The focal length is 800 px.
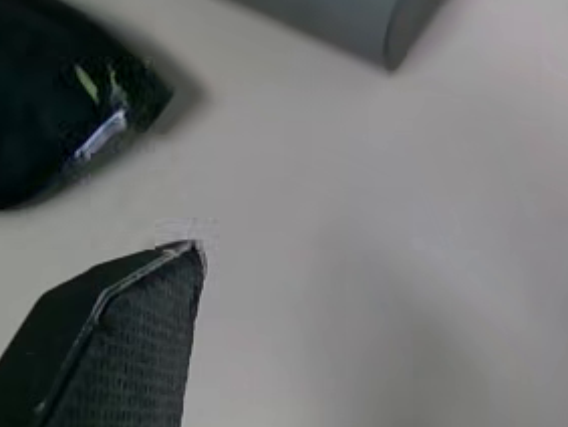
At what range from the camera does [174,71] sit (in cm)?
22.4

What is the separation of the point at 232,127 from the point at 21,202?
54mm

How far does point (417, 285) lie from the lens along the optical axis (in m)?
0.181

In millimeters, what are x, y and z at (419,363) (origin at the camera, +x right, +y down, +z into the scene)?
(30, 33, 170)

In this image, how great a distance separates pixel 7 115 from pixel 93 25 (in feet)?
0.102

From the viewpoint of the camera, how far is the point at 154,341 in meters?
0.086

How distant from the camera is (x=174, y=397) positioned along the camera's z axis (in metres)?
0.091

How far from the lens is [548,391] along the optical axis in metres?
0.162

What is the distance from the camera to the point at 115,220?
200mm

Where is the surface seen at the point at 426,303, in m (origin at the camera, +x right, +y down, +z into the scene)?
(0.033, 0.020, 0.178)

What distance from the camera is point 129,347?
7.8 centimetres

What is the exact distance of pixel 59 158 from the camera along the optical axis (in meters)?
0.200

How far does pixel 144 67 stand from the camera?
0.205m

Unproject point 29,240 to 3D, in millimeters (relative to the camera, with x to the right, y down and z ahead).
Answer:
(-59, 6, 199)
